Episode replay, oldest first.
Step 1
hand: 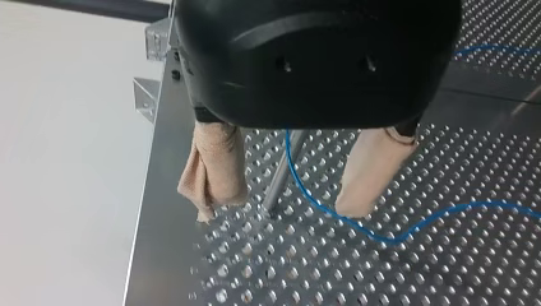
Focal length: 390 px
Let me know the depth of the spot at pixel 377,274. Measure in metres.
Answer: 0.356 metres
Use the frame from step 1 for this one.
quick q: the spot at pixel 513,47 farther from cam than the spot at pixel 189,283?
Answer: yes
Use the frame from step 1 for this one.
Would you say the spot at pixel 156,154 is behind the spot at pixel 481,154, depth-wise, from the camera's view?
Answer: no
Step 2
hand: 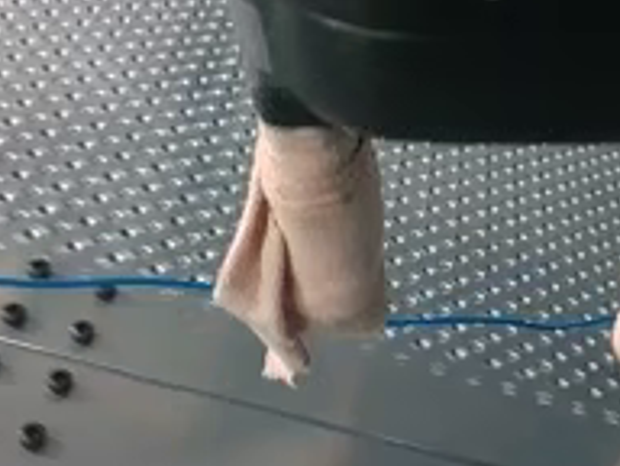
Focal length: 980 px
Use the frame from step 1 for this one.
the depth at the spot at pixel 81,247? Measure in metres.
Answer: 0.310 metres
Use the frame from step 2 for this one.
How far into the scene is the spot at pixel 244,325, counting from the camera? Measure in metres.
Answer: 0.490 metres
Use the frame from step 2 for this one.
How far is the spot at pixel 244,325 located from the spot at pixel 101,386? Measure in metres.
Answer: 0.077 metres
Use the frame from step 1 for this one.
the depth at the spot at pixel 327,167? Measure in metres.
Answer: 0.410 metres
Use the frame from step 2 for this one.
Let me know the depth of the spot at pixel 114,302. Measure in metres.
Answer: 0.480 metres
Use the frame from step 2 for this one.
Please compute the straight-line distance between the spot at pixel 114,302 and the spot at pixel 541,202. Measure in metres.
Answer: 0.300 metres
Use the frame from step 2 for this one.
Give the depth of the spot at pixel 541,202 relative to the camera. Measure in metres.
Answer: 0.645 metres
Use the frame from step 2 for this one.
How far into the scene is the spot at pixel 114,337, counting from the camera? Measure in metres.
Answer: 0.464 metres
